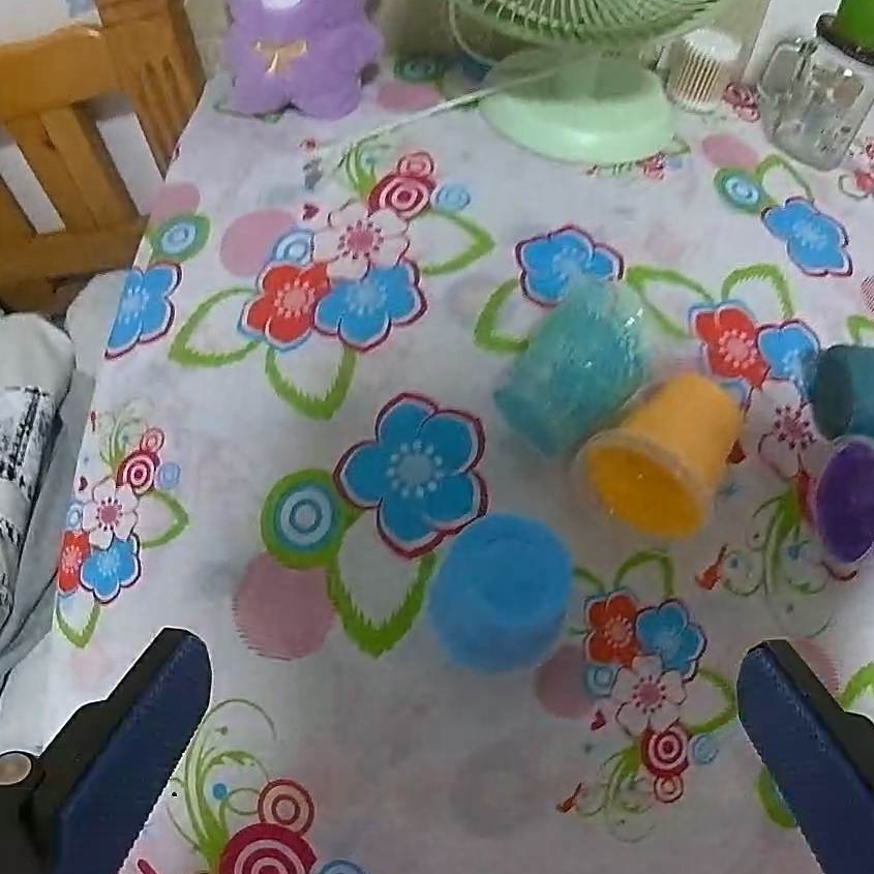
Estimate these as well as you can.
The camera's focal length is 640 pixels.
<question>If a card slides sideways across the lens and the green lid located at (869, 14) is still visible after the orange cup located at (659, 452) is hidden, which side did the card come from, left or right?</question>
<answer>left</answer>
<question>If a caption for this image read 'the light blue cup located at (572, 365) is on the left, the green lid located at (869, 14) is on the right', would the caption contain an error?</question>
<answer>no</answer>
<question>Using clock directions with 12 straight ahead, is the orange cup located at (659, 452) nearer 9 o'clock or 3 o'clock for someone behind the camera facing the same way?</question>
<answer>3 o'clock</answer>
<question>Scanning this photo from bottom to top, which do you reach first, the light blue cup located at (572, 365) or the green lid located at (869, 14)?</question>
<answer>the light blue cup</answer>
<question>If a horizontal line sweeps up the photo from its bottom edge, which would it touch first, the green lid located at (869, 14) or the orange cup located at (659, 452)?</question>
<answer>the orange cup</answer>
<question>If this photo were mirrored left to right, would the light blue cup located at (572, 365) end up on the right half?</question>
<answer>no</answer>
